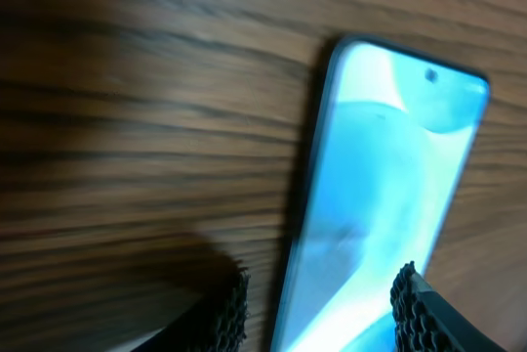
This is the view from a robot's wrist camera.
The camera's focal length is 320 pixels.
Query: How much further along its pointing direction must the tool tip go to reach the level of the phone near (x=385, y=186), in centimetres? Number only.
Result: 2.0
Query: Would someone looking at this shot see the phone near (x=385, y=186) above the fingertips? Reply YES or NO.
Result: YES
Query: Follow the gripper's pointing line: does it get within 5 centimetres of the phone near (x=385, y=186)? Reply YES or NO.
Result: YES
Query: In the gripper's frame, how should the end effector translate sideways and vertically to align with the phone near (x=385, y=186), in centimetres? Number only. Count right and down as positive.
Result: 2.6, -2.5
